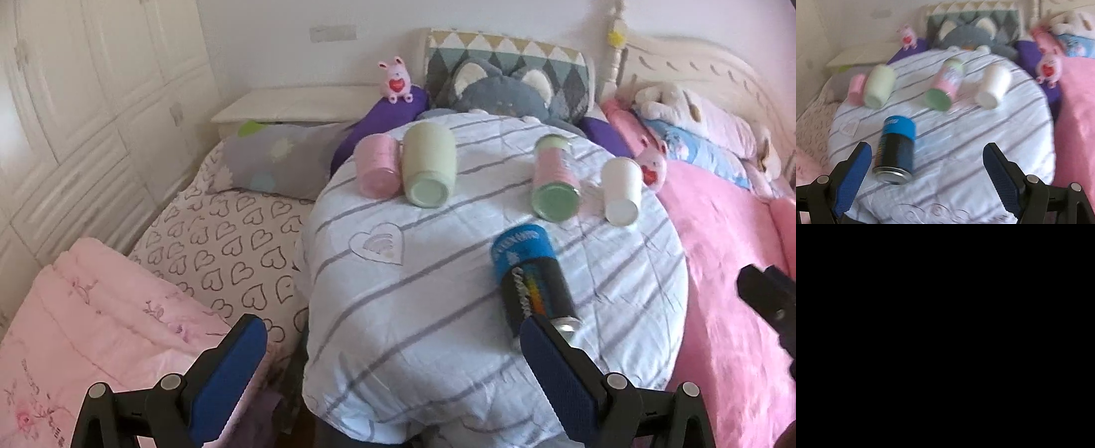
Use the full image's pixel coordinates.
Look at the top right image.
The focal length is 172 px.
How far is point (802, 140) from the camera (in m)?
1.03
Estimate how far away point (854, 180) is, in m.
0.09
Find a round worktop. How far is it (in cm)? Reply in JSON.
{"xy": [999, 132], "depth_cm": 30.3}
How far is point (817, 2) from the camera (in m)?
1.54
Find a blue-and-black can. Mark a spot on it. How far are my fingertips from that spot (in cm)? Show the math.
Where the fingertips would meet: at (927, 147), depth ≈ 12.9 cm
Blue-and-black can: at (896, 149), depth ≈ 25.6 cm
Forward = object depth - fingertip depth = 25.6 - 12.9 = 12.7 cm
Right of the fingertips ≈ -4.7 cm
Down from the fingertips ≈ 3.9 cm
Total distance = sqrt(forward^2 + right^2 + down^2) = sqrt(12.7^2 + (-4.7)^2 + 3.9^2) = 14.1 cm
